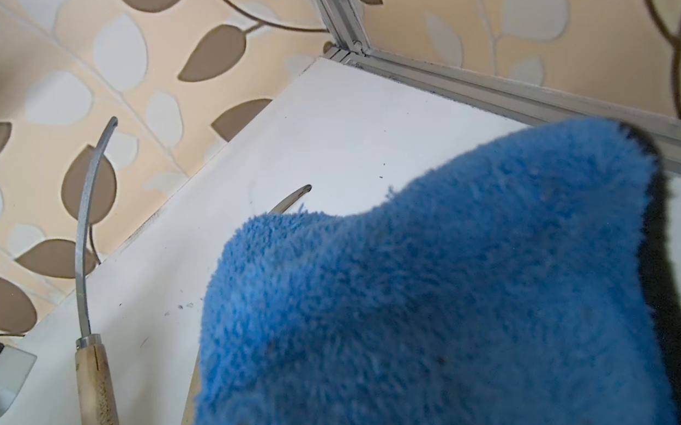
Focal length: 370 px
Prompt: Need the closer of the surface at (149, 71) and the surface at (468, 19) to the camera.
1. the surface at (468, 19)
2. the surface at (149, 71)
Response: 1. the surface at (468, 19)

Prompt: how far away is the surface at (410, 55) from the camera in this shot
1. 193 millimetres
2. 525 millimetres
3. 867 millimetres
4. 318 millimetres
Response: 2. 525 millimetres

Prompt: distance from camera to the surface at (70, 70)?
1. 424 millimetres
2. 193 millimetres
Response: 1. 424 millimetres

